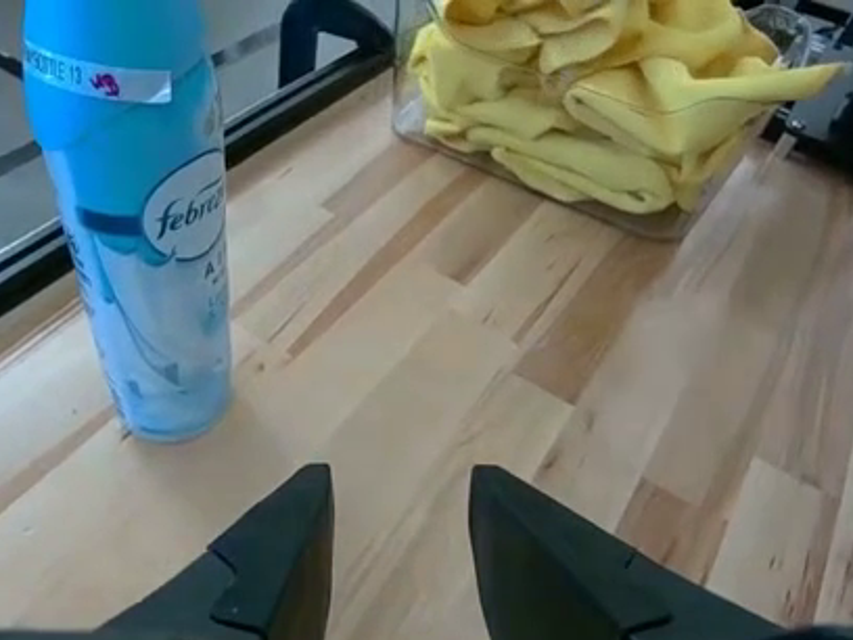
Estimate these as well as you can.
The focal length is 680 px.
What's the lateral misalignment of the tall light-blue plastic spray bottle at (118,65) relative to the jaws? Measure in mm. 74 mm to the left, approximately.
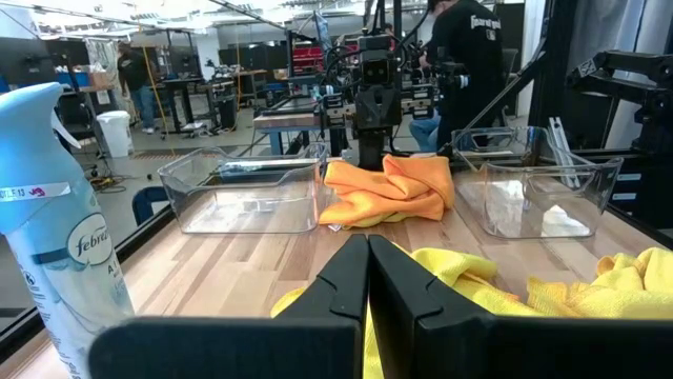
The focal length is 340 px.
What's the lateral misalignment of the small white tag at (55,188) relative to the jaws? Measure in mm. 209 mm to the left, approximately.
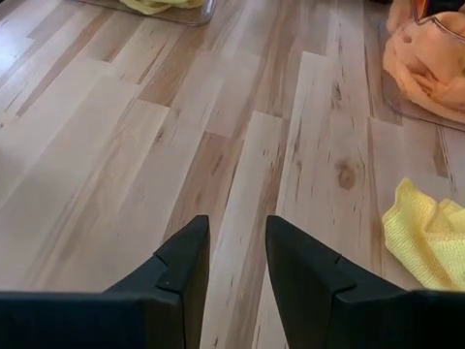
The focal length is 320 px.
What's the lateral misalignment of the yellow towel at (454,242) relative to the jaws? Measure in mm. 167 mm to the right, approximately.
